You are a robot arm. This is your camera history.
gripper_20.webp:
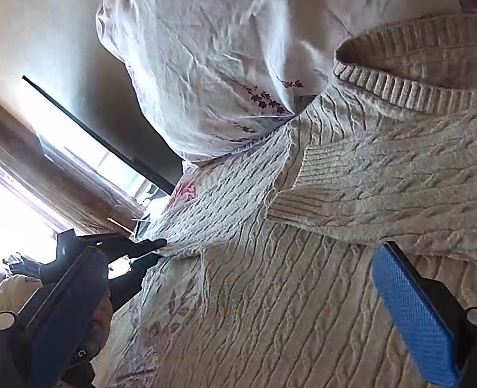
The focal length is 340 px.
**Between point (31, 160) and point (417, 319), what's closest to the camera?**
point (417, 319)

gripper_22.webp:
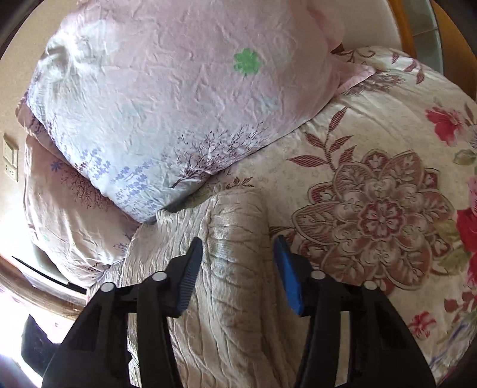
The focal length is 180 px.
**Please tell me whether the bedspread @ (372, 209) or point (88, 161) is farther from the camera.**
point (88, 161)

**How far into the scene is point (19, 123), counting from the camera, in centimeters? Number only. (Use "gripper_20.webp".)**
278.4

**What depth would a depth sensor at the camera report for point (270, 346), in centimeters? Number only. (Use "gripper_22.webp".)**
10.0

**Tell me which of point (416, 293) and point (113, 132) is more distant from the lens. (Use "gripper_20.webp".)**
point (113, 132)

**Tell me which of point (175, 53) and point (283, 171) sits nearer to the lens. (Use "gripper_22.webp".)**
point (175, 53)

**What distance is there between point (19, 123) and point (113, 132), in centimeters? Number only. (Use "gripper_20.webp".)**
250.7

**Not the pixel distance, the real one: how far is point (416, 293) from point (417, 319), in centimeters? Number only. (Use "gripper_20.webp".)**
0.7

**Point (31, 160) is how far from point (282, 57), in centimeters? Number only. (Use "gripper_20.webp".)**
326.6

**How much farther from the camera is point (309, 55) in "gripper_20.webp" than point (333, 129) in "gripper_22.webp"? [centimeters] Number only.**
8.1

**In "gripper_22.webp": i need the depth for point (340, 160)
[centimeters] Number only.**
15.8

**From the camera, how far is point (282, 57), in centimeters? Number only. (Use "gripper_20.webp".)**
26.6

